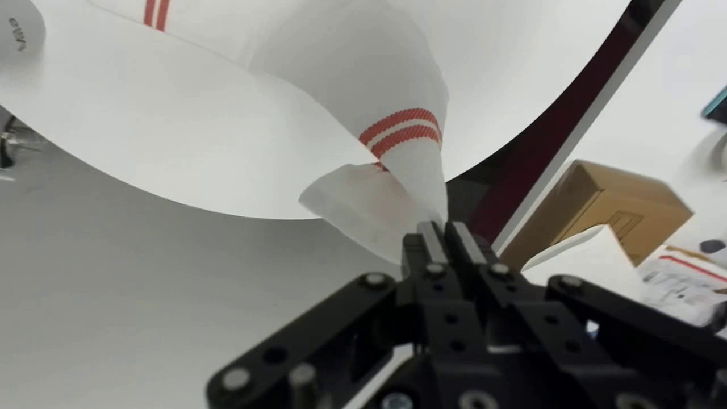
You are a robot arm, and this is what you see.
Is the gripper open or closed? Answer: The gripper is closed, with its fingertips together at the white fabric.
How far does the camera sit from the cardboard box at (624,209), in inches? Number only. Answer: 21.8
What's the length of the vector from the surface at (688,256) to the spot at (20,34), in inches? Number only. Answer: 38.6
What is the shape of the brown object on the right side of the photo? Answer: It is box-shaped, with flat faces and straight edges.
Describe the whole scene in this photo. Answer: A black gripper reaches up from the bottom of the view toward white fabric with red stripes, which lies on a white surface with a curved edge. A brown cardboard box and some other items are off to the right, and a plain grey area fills the lower left.
